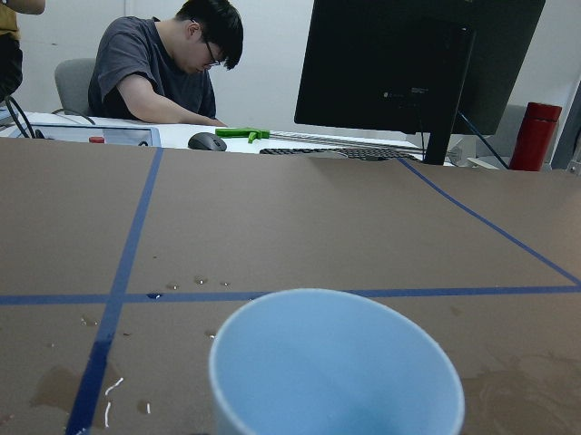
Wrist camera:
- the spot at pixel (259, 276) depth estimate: 33 cm
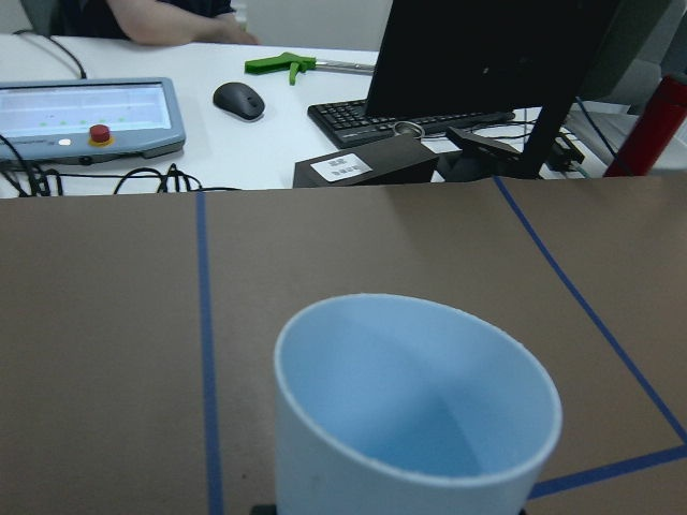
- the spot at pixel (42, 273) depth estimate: 46 cm
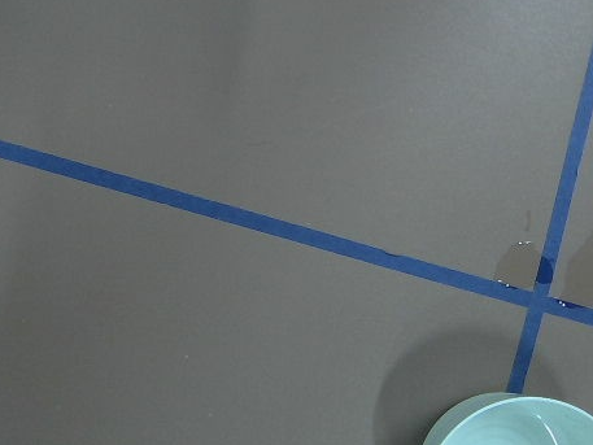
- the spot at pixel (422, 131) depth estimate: 37 cm
